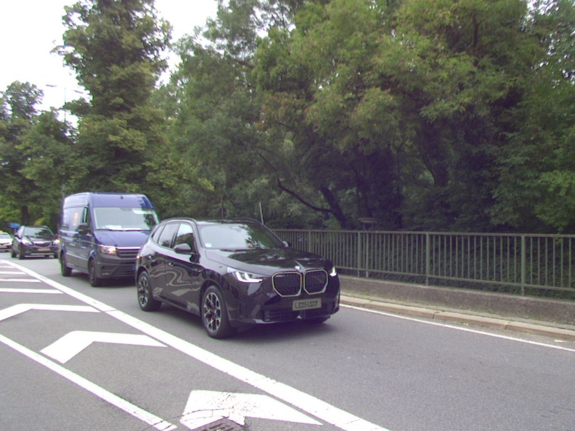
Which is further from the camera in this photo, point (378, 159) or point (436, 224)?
point (378, 159)

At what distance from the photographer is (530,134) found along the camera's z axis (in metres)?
12.9

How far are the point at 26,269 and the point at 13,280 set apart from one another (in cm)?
446

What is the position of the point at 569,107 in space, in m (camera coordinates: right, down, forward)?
(7.45, -2.77, 12.34)

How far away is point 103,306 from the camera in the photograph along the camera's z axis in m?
9.75

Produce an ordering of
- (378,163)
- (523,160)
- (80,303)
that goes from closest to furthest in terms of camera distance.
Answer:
1. (80,303)
2. (523,160)
3. (378,163)

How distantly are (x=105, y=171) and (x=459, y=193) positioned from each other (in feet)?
82.2

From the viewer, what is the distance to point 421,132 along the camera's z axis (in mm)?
16412

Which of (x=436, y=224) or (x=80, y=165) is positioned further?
(x=80, y=165)

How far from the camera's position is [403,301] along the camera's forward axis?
9.16m

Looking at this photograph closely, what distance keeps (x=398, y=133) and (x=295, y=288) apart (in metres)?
6.12

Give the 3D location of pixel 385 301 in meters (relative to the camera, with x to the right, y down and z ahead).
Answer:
(1.91, 1.61, 9.35)

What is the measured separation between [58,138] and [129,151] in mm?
4713

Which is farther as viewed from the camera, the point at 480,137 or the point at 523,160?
the point at 480,137

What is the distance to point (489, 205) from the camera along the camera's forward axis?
14.5 m

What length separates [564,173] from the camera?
37.8 ft

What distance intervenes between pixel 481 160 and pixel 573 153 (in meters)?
2.59

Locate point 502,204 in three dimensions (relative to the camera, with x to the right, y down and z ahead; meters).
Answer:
(5.95, -0.30, 13.06)

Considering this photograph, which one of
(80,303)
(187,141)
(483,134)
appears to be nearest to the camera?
(80,303)

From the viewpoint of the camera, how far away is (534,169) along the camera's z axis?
12.8 m

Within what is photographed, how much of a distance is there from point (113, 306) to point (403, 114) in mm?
8022

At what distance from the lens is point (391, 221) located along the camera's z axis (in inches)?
752

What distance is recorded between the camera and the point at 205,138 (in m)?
19.5
